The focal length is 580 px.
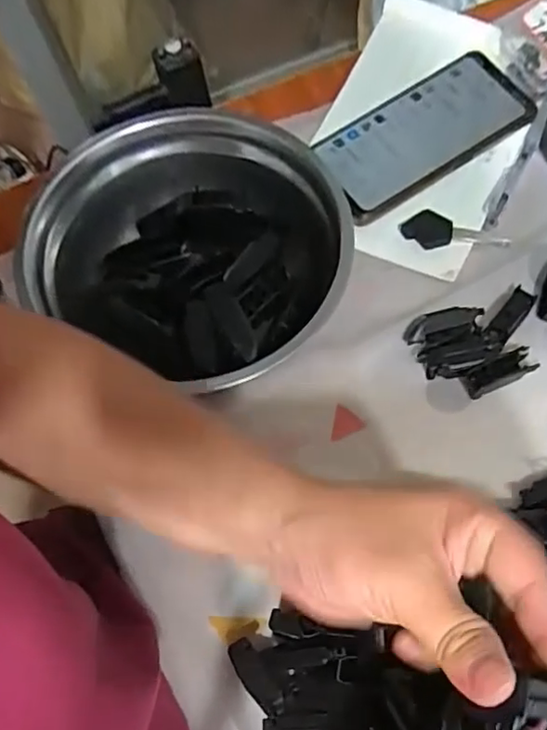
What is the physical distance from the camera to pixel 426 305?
42.5 centimetres

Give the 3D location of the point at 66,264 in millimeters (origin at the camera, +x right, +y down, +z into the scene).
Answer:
(-141, -55, 486)

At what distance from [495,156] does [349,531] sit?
378 millimetres

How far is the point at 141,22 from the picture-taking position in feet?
4.45

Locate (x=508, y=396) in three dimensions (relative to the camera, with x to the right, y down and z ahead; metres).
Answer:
(0.160, 0.025, 0.385)

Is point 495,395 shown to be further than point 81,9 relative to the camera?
No

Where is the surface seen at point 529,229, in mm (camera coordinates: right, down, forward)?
(190, -87, 451)

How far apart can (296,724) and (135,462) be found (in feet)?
0.56

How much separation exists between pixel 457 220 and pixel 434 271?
0.04 meters

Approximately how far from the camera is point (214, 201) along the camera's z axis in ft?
1.53

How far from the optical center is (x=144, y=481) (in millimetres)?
255

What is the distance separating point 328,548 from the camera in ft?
0.63

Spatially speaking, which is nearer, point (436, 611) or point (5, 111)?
point (436, 611)

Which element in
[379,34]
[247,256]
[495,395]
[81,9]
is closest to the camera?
[495,395]

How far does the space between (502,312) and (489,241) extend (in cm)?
6.5

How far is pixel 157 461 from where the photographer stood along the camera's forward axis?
9.85 inches

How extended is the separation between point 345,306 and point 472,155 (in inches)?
5.96

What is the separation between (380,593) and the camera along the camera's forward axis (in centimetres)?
17.3

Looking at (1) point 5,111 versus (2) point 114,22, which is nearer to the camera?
(2) point 114,22

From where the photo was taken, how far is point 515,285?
0.42 meters

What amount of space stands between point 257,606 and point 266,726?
7.3 centimetres

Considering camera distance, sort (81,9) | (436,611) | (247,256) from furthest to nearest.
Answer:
(81,9), (247,256), (436,611)

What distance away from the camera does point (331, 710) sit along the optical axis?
0.917 ft
